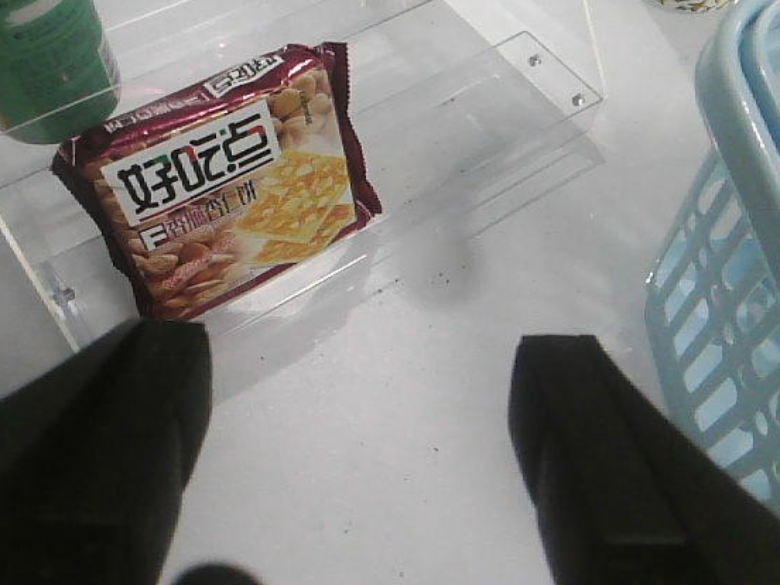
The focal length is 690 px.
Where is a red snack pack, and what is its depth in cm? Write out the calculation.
Position in the image: (231, 178)
Edges: (107, 239), (350, 122)
Apparent span = √((350 - 107)² + (239 - 122)²) = 270 px
Physical span ≈ 13.5 cm
Depth = focal length × physical span / apparent span = 690 × 13.5 / 270 = 34.5 cm
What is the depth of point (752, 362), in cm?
27.9
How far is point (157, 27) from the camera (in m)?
0.52
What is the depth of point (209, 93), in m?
0.33
